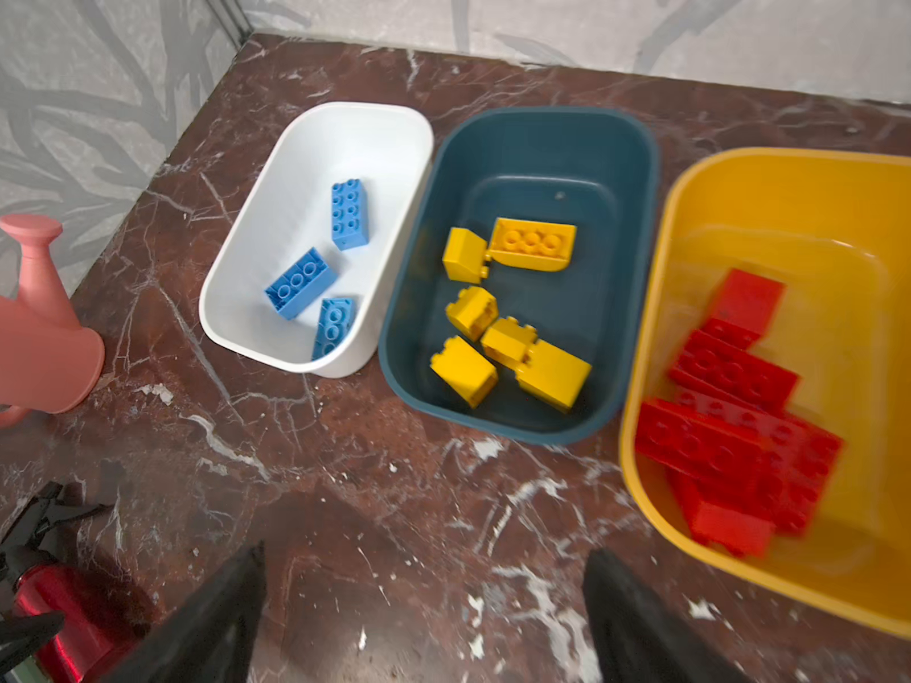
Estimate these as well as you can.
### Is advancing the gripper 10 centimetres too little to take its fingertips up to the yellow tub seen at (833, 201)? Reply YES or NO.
YES

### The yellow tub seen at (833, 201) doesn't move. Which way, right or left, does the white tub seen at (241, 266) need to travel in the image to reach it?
right

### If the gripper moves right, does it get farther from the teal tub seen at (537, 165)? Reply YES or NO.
NO

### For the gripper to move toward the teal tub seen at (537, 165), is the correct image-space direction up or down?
up

